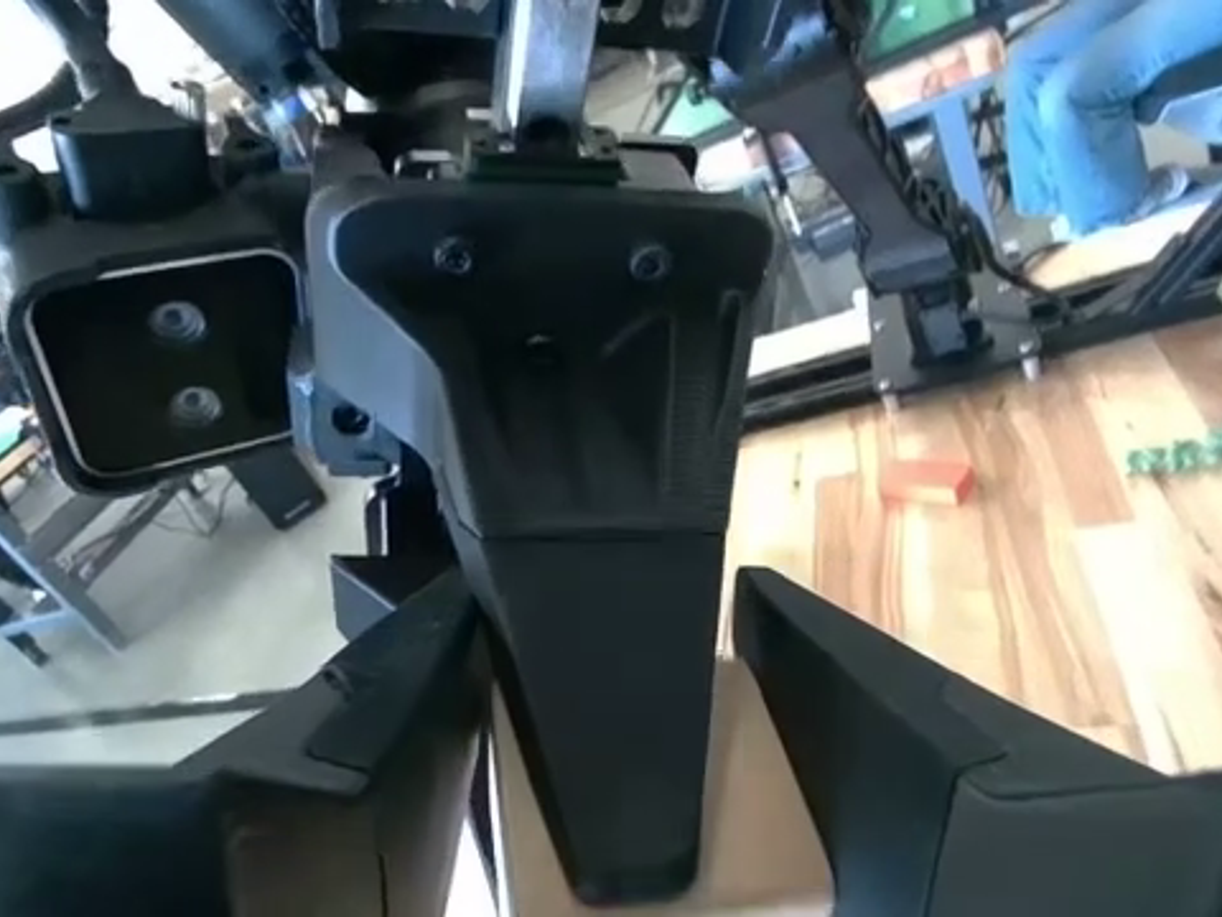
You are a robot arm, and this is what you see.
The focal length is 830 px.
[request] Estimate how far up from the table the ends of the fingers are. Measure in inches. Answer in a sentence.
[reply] The drop is 13.6 in.
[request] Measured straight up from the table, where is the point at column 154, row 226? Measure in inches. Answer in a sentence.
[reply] It's 16.2 in up.
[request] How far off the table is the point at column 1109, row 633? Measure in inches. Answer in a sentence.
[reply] It's 0.0 in up.
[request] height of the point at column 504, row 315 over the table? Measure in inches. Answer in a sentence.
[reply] Its height is 15.1 in.
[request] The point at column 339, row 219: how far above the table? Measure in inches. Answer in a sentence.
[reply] It's 15.9 in up.
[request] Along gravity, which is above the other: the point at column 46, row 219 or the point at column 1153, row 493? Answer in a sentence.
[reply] The point at column 46, row 219 is higher.
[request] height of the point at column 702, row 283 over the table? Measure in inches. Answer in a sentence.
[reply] Its height is 14.7 in.
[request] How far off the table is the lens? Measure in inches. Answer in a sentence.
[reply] The camera is at 16.2 in.
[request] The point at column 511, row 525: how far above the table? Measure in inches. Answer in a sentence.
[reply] Its height is 14.5 in.
